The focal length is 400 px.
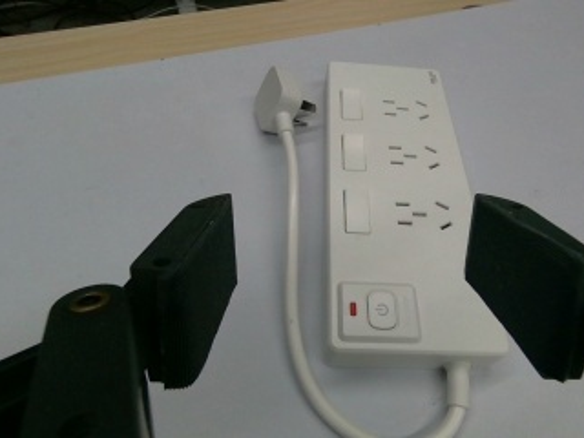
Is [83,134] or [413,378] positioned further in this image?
[83,134]

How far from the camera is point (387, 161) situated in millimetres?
241

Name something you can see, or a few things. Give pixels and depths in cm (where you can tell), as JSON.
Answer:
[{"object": "white power strip", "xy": [402, 214], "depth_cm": 21.9}, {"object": "looped cord", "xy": [292, 300]}]

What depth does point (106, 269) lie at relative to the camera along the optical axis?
0.224 meters

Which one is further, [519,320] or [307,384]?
[307,384]

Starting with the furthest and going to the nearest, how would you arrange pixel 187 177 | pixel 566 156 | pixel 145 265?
1. pixel 566 156
2. pixel 187 177
3. pixel 145 265

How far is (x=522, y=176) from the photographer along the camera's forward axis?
27.0cm

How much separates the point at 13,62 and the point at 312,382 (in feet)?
1.130

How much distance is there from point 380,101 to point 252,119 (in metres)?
0.093

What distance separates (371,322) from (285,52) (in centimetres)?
25.2

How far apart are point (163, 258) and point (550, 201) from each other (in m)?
0.272

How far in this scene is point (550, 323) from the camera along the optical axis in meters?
0.075

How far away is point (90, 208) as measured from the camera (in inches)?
9.67

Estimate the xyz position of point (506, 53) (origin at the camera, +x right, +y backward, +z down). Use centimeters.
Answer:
(20.3, -35.5, -15.6)

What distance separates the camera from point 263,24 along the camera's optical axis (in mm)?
372

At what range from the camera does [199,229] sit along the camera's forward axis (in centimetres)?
8.8

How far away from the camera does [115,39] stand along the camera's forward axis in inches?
14.12

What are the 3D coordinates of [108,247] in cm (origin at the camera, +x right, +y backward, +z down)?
(-10.3, -23.2, 1.6)
